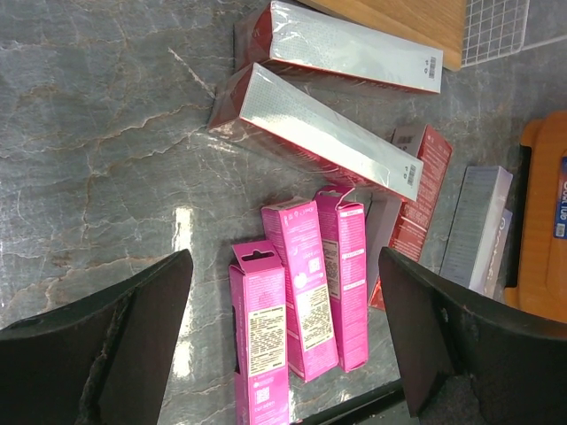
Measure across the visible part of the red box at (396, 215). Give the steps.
Real size: about 6.5 cm
Edges: (370, 207), (429, 225)
Apparent size = sqrt((429 - 370)^2 + (225 - 207)^2) = 62 px
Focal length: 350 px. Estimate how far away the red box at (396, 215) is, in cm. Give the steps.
Depth = focal length * real size / apparent size = 350 * 6.5 / 62 = 36.7 cm
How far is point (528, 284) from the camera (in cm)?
54.0
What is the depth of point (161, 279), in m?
0.113
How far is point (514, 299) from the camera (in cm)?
56.9
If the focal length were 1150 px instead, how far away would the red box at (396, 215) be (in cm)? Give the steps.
Depth = focal length * real size / apparent size = 1150 * 6.5 / 62 = 120.6 cm
